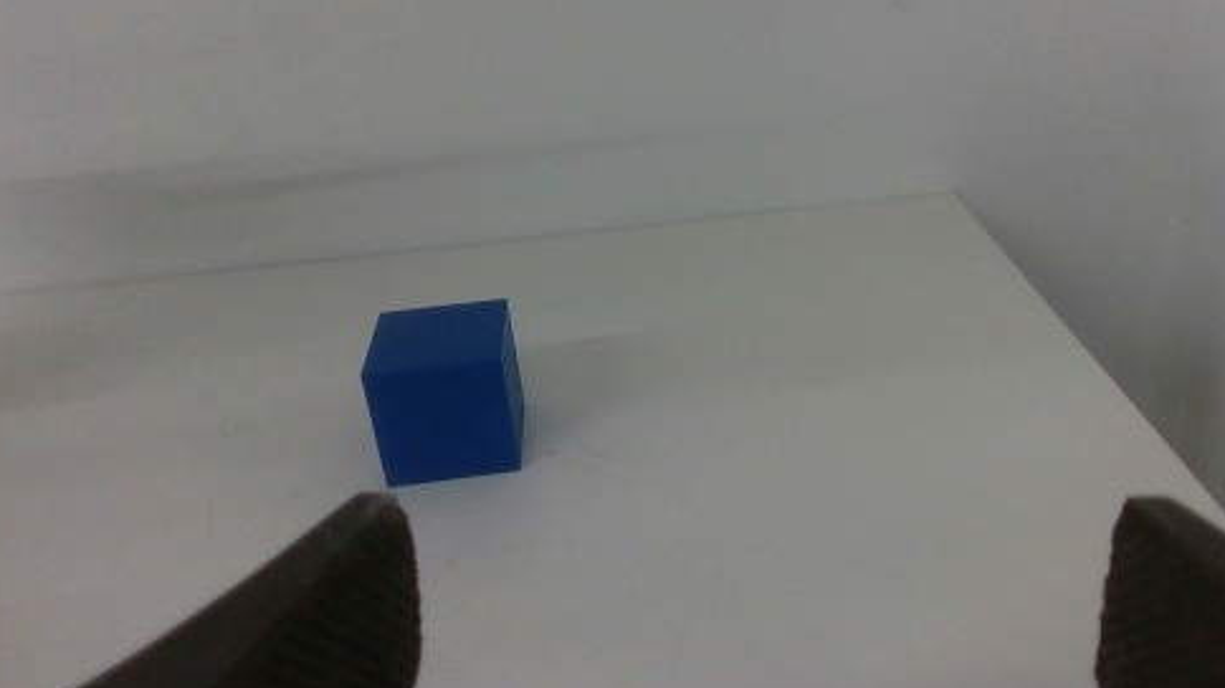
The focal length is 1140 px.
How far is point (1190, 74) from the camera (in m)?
0.656
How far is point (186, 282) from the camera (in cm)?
64.7
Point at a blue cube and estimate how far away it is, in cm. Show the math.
Pixel: (444, 390)
Edge pixels: (433, 306), (453, 479)
Apparent size = √((453 - 433)² + (479 - 306)²) = 174 px
True size ≈ 7.0 cm
Distance from the camera = focal length × true size / apparent size = 1140 × 7.0 / 174 = 45.9 cm
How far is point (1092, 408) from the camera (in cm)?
46.4
